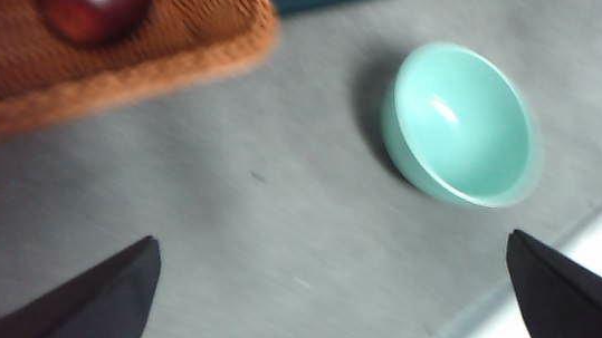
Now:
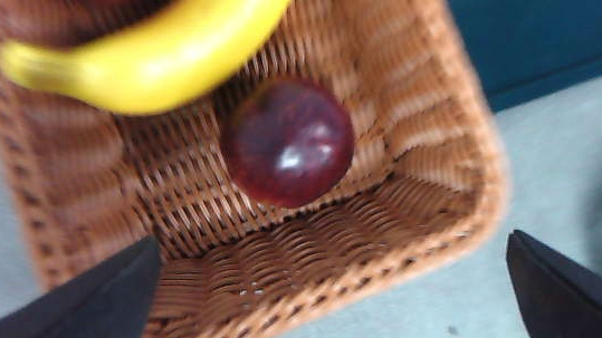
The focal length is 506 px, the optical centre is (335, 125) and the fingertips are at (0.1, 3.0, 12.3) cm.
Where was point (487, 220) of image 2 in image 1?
[260, 37]
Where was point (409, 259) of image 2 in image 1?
[198, 57]
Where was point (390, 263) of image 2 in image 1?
[181, 59]
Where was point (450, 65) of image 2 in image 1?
out of view
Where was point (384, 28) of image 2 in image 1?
out of view
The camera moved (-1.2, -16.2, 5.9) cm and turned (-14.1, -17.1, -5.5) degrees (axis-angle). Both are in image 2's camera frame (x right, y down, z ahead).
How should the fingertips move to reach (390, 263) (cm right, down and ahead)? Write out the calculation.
Match in image 1: (181, 59)
Lens distortion: small
Corrected for the turn = (181, 59) rotated by (14.1, 17.1, 5.5) degrees = (345, -77)
Shift in y = -77 - 263 = -340 px
Pixels from centre = -77 - 125 = -202 px
Depth = (focal length * move down - pixels from centre * move ahead) / shift = (506 * (-16.2) - (-202) * 5.9) / (-340) = (-8197.2 - (-1191.8)) / (-340) = -7005.4 / (-340) = 20.6 cm
Right of the camera = (x - centre x) * depth / focal length = (390 - 335) * 20.6 / 506 = 2.2 cm
Down from the camera = (y - centre y) * depth / focal length = (263 - 125) * 20.6 / 506 = 5.6 cm
From the fingertips = (right, down, depth) - fingertips = (2.2, 5.6, 20.6) - (0.1, 3.0, 12.3) = (2.1, 2.6, 8.3) cm
Between the fingers? no
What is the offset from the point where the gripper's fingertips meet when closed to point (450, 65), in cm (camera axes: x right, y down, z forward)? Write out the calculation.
Match in image 1: out of view, so can't triangulate
Estimated depth ≈ 23.2 cm
Right of the camera = (x - centre x) * depth / focal length = (450 - 335) * 23.2 / 506 = 5.3 cm
Down from the camera = (y - centre y) * depth / focal length = (65 - 125) * 23.2 / 506 = -2.8 cm
From the fingertips = (right, down, depth) - fingertips = (5.3, -2.8, 23.2) - (0.1, 3.0, 12.3) = (5.2, -5.8, 10.9) cm
Between the fingers? no
